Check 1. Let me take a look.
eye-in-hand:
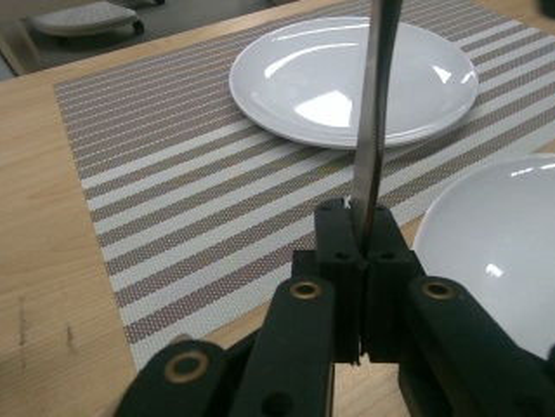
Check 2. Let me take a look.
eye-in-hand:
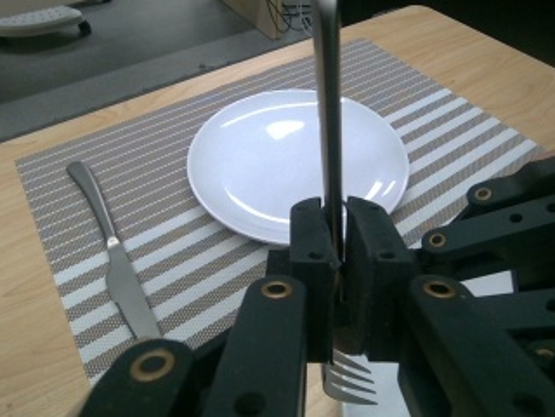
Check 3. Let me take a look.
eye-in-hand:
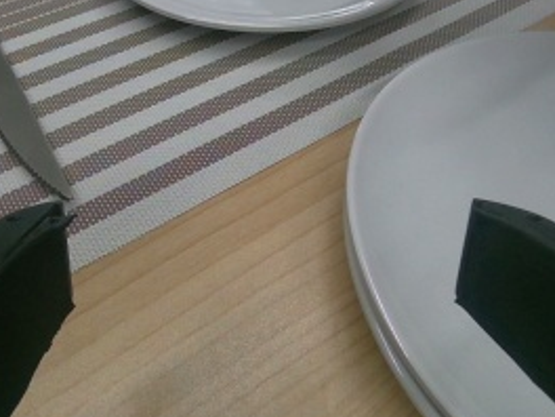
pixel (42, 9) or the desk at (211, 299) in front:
the desk at (211, 299)
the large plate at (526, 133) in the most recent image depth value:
20.5 centimetres
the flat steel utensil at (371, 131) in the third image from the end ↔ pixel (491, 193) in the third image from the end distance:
16.5 centimetres
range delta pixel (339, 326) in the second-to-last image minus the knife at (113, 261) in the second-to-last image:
-19.4 centimetres
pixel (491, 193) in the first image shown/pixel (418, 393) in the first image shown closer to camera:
pixel (418, 393) in the first image shown
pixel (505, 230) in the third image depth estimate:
8.8 centimetres
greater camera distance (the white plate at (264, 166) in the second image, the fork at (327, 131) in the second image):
the white plate
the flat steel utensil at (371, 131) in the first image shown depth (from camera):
7.8 centimetres
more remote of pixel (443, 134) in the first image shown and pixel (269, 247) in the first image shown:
pixel (443, 134) in the first image shown
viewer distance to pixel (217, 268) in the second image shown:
29.2 centimetres
